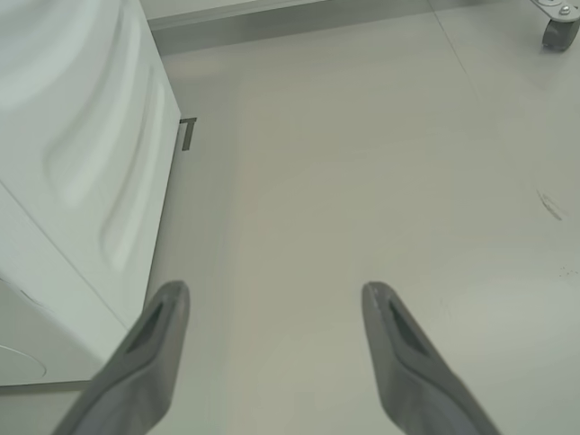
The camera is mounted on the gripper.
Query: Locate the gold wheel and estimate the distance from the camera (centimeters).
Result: I can't answer that: there isn't a gold wheel in the photo.
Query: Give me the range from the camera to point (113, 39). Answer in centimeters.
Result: Roughly 51.4 centimetres.
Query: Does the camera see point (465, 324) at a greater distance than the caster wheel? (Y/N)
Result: N
